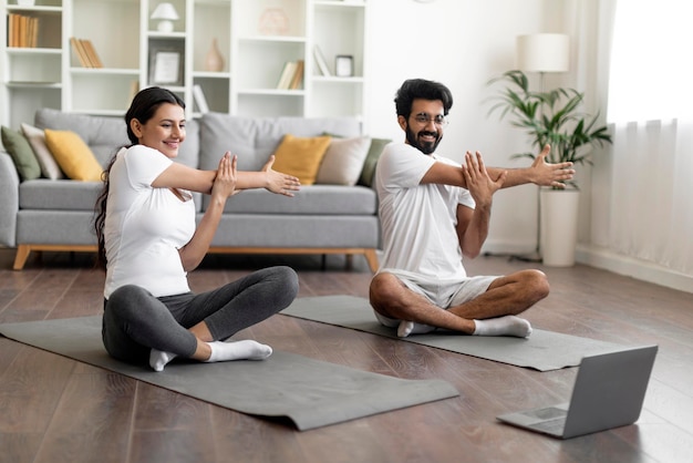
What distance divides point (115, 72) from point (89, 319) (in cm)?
338

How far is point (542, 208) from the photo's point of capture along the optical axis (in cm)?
660

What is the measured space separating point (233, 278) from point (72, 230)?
0.98m

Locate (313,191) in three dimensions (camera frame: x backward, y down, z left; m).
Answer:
(-5.70, -0.23, 0.19)

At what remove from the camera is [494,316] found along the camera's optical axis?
11.5 feet

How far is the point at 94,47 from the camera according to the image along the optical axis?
7.07 meters

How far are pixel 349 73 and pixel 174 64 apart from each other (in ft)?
4.11

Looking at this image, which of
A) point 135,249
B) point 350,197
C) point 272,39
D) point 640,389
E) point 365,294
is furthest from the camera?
point 272,39

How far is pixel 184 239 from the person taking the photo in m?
2.97

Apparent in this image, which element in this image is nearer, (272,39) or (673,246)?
(673,246)

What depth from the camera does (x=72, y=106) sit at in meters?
7.06

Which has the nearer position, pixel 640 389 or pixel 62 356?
pixel 640 389

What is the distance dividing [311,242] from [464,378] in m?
2.89

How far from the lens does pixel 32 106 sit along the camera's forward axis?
23.1 feet

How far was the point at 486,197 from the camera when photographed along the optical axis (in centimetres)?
339

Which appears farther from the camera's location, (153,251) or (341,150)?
(341,150)

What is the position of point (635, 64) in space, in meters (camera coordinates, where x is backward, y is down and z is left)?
(-5.91, -1.00, -1.74)

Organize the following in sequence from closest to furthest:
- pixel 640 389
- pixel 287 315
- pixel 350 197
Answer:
pixel 640 389 < pixel 287 315 < pixel 350 197

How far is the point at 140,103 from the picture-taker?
292 cm

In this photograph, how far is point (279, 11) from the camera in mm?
7156

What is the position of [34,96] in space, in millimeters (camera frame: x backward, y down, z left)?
(-7047, -962, 2229)

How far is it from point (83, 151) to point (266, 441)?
4.00 m

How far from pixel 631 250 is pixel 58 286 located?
3313mm
